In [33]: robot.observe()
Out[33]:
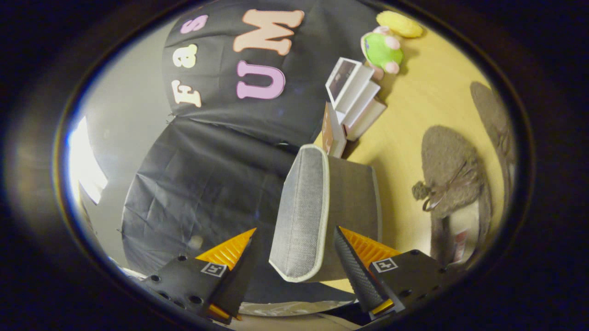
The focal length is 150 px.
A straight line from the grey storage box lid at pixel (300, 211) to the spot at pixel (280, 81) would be 82.3cm long.
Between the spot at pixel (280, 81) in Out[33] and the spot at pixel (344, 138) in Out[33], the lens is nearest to the spot at pixel (344, 138) in Out[33].
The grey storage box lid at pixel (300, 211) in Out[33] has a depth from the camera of 20.3cm.
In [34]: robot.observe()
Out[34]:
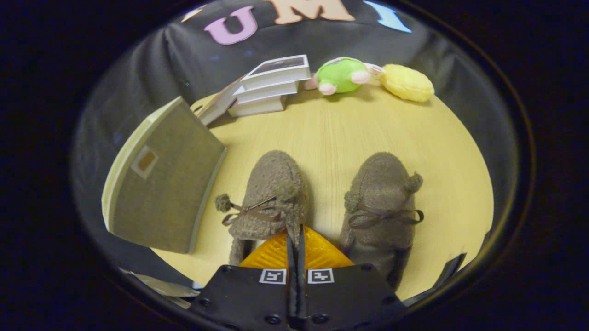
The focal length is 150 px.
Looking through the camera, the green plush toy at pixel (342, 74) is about 28.1cm away.
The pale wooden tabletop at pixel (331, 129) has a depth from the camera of 28.5cm.
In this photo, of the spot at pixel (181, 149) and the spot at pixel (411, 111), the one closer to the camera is the spot at pixel (181, 149).
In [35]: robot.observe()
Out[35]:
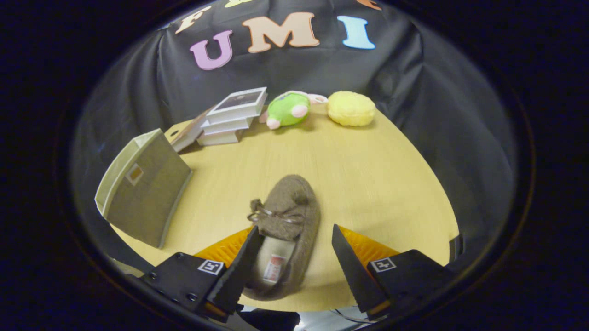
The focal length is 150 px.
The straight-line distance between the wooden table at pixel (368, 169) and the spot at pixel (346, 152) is 8.0cm.
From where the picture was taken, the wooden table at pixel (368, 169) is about 30.8cm away.
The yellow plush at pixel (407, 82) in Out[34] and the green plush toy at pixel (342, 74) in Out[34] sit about 18.4cm from each other.
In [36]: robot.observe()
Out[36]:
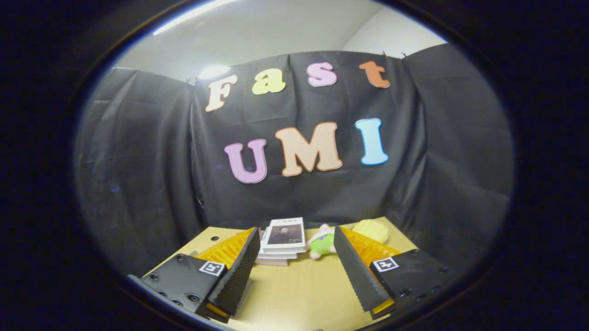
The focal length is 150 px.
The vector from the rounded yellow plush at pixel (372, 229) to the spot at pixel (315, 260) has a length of 27.7cm.
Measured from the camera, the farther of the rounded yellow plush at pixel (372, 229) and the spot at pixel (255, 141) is the spot at pixel (255, 141).
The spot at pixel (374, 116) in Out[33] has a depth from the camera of 33.8cm.
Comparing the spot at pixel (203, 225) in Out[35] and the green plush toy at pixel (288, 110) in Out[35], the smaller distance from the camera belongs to the spot at pixel (203, 225) in Out[35].
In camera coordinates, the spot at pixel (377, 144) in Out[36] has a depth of 82.9cm.
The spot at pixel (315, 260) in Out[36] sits 51.7cm from the camera.
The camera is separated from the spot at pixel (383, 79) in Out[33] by 31.3cm.
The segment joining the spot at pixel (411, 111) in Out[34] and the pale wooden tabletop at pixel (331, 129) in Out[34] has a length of 23.0cm.
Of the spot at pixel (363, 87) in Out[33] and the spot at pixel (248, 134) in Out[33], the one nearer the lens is the spot at pixel (363, 87) in Out[33].
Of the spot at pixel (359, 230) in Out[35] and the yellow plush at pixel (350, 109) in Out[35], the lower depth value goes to the spot at pixel (359, 230) in Out[35].
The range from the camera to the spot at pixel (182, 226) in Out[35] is 24.5cm.
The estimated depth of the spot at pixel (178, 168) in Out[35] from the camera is 30.2cm.
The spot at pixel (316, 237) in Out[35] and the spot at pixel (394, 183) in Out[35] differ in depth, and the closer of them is the spot at pixel (316, 237) in Out[35].
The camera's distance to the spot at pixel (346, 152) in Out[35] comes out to 35.9cm.
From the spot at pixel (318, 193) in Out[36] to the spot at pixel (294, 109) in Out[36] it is 63.6cm.
